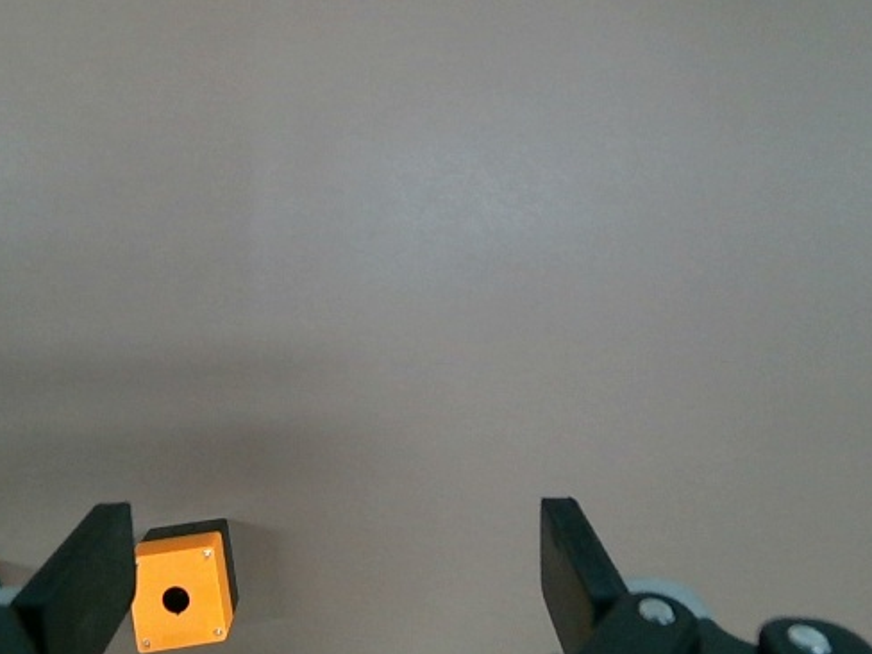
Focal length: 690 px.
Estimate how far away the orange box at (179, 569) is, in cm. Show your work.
True size ≈ 9.8 cm
Endpoints: (173, 525), (190, 646)
Size in the image = √((190 - 173)² + (646 - 525)²) = 122 px
Depth = focal length · true size / size in the image = 690 · 9.8 / 122 = 55.4 cm
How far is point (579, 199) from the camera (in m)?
0.625
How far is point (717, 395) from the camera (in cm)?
63.0
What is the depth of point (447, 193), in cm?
62.1
